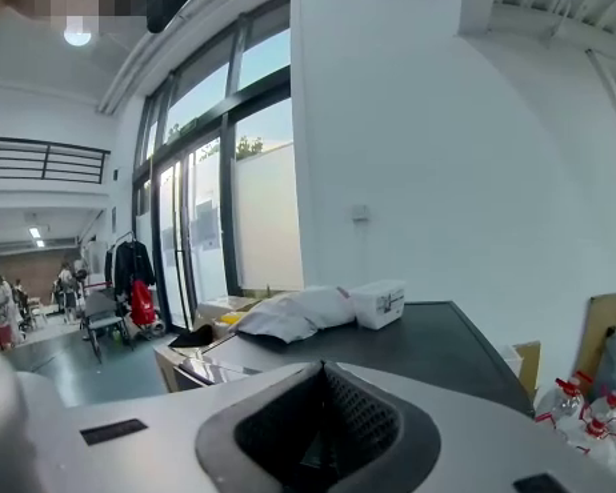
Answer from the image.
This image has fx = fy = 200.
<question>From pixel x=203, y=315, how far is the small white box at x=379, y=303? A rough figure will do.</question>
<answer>Roughly 144 centimetres.</answer>
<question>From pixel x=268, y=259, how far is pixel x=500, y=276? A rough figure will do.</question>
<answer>Roughly 163 centimetres.</answer>
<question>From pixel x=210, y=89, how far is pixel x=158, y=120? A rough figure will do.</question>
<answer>Roughly 138 centimetres.</answer>
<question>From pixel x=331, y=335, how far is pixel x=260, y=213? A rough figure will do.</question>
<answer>Roughly 151 centimetres.</answer>
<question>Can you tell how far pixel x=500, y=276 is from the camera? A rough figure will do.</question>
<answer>Looks like 74 centimetres.</answer>
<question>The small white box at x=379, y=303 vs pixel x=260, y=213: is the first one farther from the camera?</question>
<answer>no</answer>
